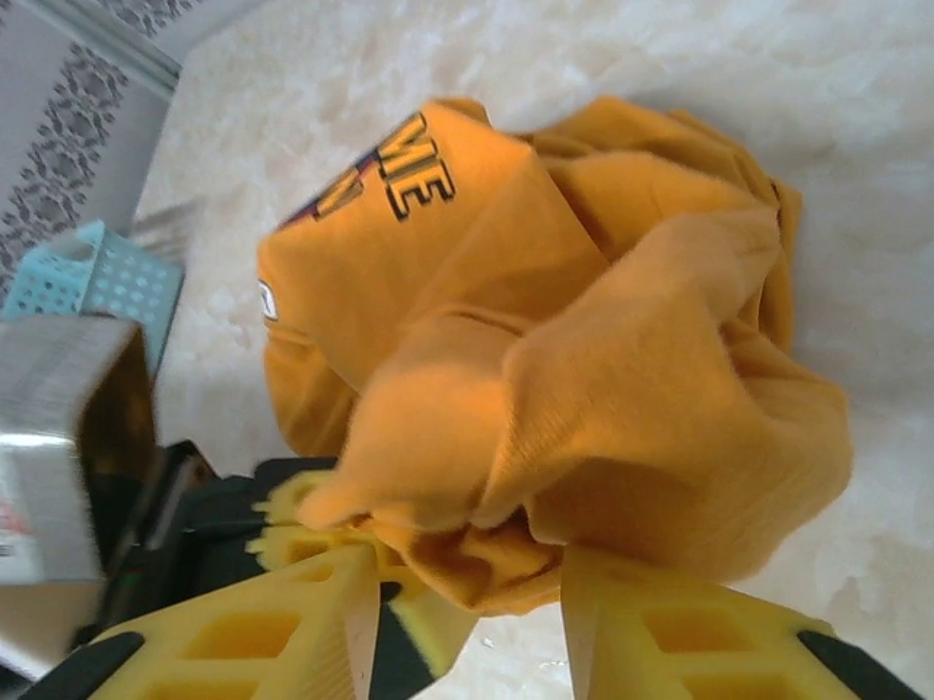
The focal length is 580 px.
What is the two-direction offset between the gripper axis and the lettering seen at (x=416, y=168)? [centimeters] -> left by 2.0 centimeters; up by 4.1 centimeters
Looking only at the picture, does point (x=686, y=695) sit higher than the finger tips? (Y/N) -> N
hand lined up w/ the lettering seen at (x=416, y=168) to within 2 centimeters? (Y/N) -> N
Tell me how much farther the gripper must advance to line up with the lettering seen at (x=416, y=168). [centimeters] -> 16.8 centimeters
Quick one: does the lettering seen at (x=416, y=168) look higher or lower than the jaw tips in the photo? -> higher
